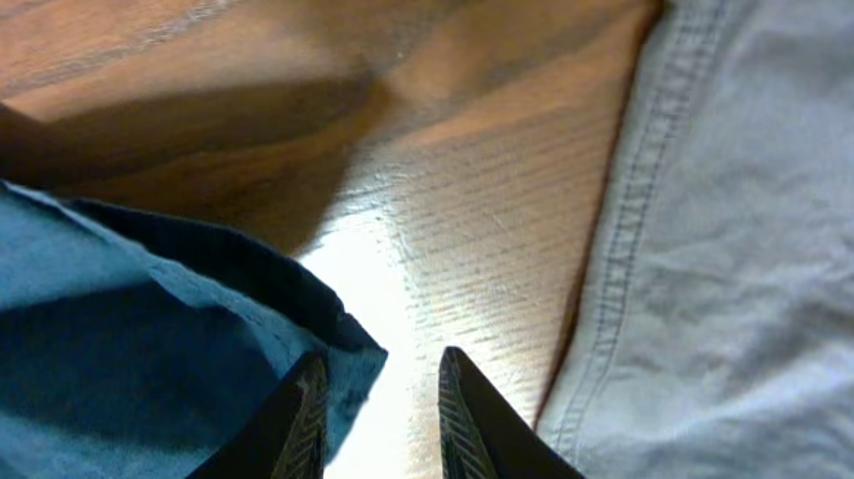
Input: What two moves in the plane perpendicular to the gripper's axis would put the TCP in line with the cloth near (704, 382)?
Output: 123 mm right and 62 mm down
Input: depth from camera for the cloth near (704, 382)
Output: Approx. 179 mm
